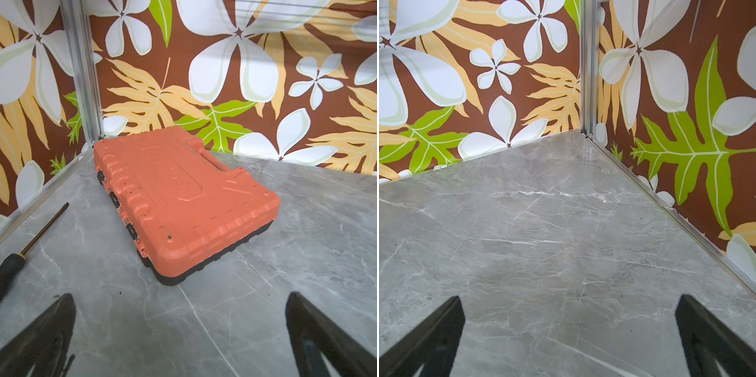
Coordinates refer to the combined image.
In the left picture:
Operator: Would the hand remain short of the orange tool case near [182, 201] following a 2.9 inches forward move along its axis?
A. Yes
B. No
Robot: A
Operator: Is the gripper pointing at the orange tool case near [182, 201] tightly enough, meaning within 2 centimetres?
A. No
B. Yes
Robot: A
